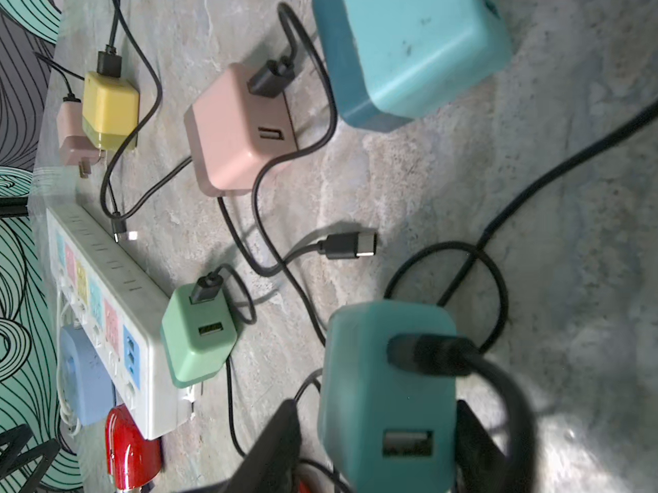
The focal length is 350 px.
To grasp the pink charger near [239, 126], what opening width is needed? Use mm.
Around 48 millimetres
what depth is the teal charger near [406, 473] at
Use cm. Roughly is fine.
Around 7 centimetres
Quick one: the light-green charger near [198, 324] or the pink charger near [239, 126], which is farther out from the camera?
The light-green charger
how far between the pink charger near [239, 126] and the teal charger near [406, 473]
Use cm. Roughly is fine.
Around 12 centimetres
